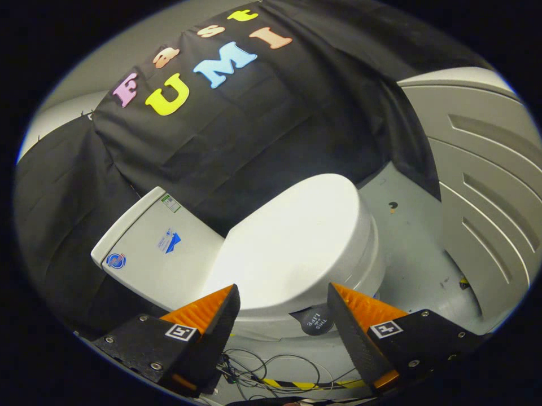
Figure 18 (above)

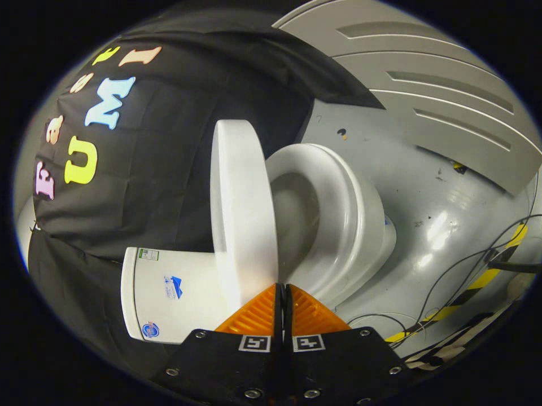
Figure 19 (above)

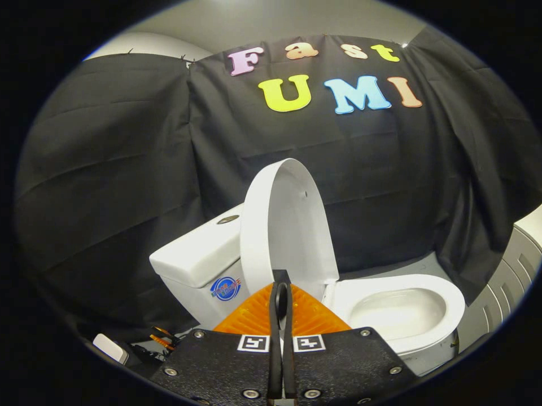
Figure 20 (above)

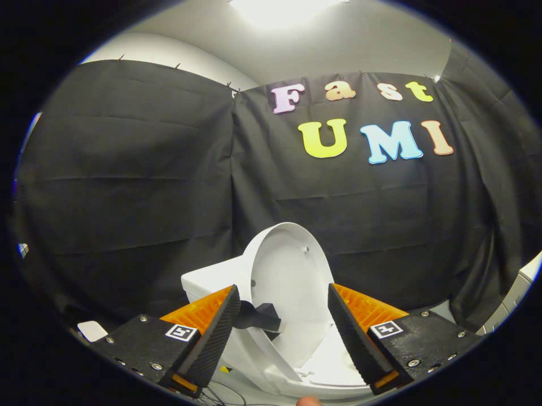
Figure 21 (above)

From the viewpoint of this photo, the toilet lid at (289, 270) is 391 millimeters away.
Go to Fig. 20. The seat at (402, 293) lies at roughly 325 millimeters from the camera.
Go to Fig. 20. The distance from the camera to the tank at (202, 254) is 206 millimeters.
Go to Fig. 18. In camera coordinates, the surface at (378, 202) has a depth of 773 millimeters.
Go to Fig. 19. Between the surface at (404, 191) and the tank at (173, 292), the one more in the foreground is the tank at (173, 292).
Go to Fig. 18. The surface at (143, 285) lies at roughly 321 millimeters from the camera.
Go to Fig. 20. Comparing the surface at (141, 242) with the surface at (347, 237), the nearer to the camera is the surface at (141, 242).
